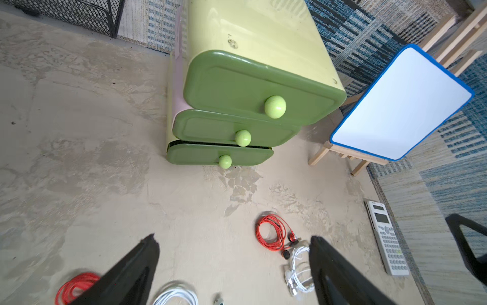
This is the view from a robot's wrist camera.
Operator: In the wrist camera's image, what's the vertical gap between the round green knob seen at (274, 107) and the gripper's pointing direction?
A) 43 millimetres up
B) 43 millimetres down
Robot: A
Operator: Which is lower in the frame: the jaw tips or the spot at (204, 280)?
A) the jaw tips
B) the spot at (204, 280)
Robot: B
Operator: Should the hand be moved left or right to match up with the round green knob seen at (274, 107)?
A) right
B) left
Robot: A
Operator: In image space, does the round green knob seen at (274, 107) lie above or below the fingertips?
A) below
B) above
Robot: B
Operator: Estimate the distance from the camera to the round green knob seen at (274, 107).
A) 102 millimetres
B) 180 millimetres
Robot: B
